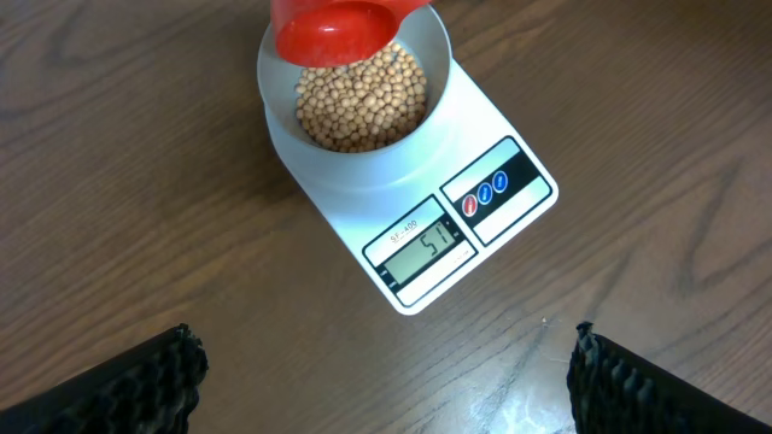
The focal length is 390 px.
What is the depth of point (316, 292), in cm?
30.1
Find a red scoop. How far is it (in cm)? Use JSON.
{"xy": [331, 31], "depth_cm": 20.1}
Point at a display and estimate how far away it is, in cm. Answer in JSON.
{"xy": [425, 248], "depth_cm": 28.5}
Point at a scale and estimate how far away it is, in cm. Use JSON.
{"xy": [425, 200], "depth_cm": 28.7}
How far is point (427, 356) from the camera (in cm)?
29.1
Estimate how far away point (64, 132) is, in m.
0.329
